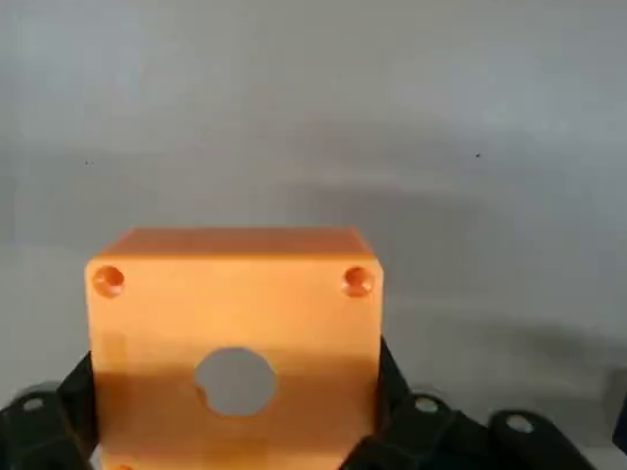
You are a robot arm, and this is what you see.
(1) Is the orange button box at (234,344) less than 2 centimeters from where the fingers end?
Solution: no
